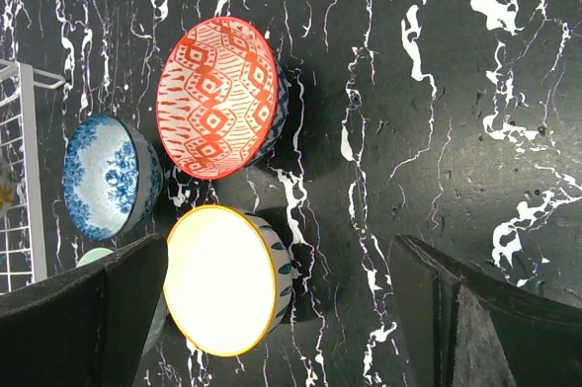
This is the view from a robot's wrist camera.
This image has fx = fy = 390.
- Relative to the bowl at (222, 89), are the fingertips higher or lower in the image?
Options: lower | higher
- lower
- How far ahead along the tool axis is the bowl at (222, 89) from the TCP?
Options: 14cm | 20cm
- 20cm
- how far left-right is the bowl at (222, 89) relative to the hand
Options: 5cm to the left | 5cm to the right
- 5cm to the left
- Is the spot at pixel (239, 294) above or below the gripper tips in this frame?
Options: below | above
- below
